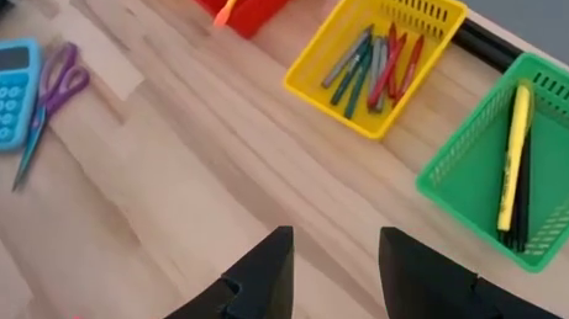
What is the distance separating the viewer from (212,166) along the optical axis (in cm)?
45.4

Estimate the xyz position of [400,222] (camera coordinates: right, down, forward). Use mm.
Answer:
(111, 60, 375)

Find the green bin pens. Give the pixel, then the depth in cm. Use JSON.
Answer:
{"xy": [514, 159], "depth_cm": 33.3}

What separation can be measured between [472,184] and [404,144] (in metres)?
0.074

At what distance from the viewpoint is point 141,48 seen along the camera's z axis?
1.768ft

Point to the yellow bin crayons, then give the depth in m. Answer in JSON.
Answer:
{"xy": [378, 60], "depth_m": 0.423}

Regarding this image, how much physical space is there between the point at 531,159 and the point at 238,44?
342mm

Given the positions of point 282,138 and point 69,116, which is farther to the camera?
point 69,116

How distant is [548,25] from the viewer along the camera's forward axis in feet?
3.977

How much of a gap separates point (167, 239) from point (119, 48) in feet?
0.904

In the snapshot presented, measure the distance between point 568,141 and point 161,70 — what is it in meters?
0.455

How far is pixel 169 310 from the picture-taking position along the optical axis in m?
0.416

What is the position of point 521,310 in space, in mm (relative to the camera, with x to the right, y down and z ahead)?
(37, 24, 61)

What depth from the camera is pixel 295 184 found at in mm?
418

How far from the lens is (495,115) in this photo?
0.371 metres

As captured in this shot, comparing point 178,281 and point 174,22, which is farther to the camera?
point 174,22

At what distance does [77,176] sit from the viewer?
0.507 metres

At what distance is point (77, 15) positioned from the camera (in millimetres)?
595

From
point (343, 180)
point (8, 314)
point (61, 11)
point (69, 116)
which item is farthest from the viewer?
point (61, 11)
